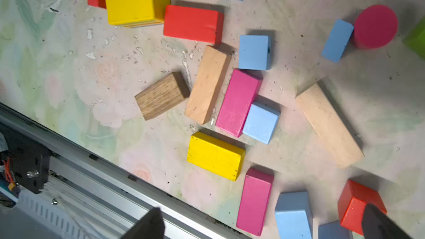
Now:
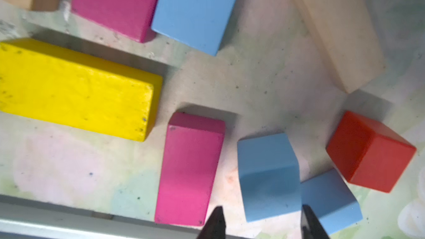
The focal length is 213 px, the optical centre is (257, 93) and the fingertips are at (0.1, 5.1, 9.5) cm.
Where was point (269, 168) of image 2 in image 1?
[294, 211]
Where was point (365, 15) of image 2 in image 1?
[344, 128]
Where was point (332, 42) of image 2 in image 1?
[326, 140]
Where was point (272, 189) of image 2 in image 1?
[295, 223]
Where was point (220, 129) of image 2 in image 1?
[270, 180]
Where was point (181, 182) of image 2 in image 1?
[249, 208]
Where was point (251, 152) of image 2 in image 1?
[286, 200]
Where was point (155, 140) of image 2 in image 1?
[239, 181]
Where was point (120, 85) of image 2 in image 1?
[228, 154]
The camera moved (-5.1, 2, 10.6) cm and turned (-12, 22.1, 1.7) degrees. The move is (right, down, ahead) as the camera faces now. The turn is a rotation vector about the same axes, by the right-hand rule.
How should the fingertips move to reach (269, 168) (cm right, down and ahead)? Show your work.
Same point in image 1: (294, 211)
Lens distortion: small
Corrected for the turn = (294, 211) rotated by (12, -22.1, -1.7) degrees = (213, 158)
Parallax in x = 213 - 269 = -56 px
Pixels from centre = 213 - 257 = -44 px
Depth = (focal length * move right - pixels from centre * move ahead) / parallax = (213 * (-5.1) - (-44) * 10.6) / (-56) = (-1086.3 - (-466.4)) / (-56) = -619.9 / (-56) = 11.1 cm
Right of the camera ≈ 0.6 cm
Down from the camera ≈ 3.7 cm
Offset = (right, down, depth) - fingertips = (0.6, 3.7, 11.1) - (0.1, 5.1, 9.5) = (0.5, -1.4, 1.6) cm
Between the fingers? no
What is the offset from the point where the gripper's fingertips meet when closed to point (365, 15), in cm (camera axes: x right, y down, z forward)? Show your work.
Same point in image 1: (344, 128)
Lens distortion: small
Corrected for the turn = (344, 128) rotated by (12, -22.1, -1.7) degrees = (257, 80)
Parallax in x = 257 - 365 = -108 px
Pixels from centre = 257 - 257 = 0 px
Depth = (focal length * move right - pixels from centre * move ahead) / parallax = (213 * (-5.1) - 0 * 10.6) / (-108) = (-1086.3 - 0) / (-108) = -1086.3 / (-108) = 10.1 cm
Right of the camera ≈ 5.1 cm
Down from the camera ≈ -3.4 cm
Offset = (right, down, depth) - fingertips = (5.1, -3.4, 10.1) - (0.1, 5.1, 9.5) = (5.0, -8.5, 0.6) cm
Between the fingers? no
